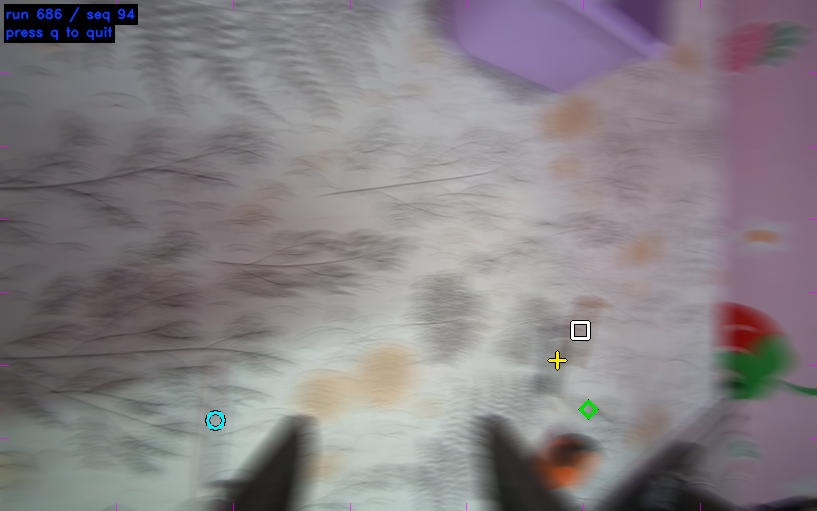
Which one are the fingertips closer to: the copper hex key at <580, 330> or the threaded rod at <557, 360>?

The threaded rod.

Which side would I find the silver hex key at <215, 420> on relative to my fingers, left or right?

Left.

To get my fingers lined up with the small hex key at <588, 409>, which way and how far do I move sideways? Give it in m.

0.196 m to the right.

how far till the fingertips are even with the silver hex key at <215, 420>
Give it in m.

About 0.033 m.

